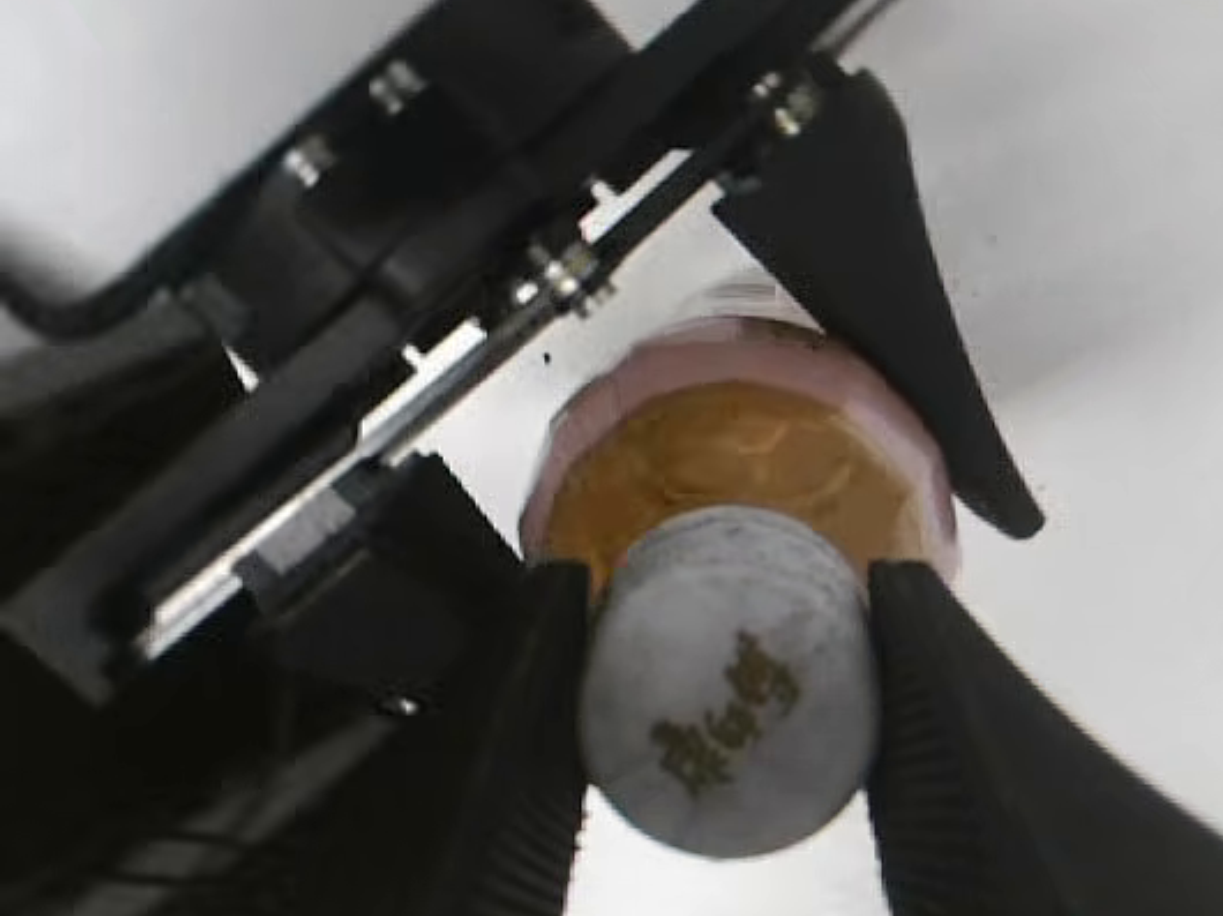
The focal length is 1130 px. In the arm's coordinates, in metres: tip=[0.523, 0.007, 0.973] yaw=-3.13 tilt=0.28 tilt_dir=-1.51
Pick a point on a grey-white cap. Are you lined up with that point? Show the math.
Grey-white cap: at (730, 711)
Where the gripper would land: (733, 651)
Error right in the picture ≈ -0.001 m
Error up in the picture ≈ 0.002 m
Picture right, in the arm's axes = (cos(yaw), sin(yaw)) = (cos(-3.13), sin(-3.13)) = (-1.000, -0.012)
Picture up, in the arm's axes = (-sin(yaw), cos(yaw)) = (0.012, -1.000)
Move = error right × picture right + error up × picture up = -0.001 × (-1.000, -0.012) + 0.002 × (0.012, -1.000) = (0.001, -0.002) m
Target = tip + move = (0.523, 0.007) + (0.001, -0.002) = (0.524, 0.005) m
Distance to move = √(0.001² + (-0.002)²) = 0.002 m
Lined up (within 0.02 m)? 0.002 < 0.02, so yes
